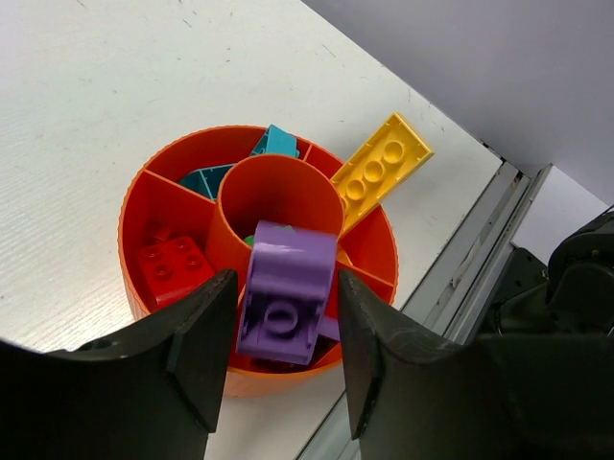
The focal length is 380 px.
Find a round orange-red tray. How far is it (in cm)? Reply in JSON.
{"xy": [280, 189], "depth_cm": 20.8}
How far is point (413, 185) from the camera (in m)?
0.396
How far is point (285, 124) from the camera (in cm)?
38.2
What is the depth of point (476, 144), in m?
0.472
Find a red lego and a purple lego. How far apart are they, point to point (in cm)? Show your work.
Red lego: at (176, 267), depth ≈ 19.6 cm
Purple lego: at (291, 270), depth ≈ 14.3 cm
Gap across the image ≈ 6.1 cm
Depth gap = 19.6 - 14.3 = 5.3 cm
Straight-line distance = √(gap across the image² + depth gap²) = √(6.1² + 5.3²) = 8.1 cm
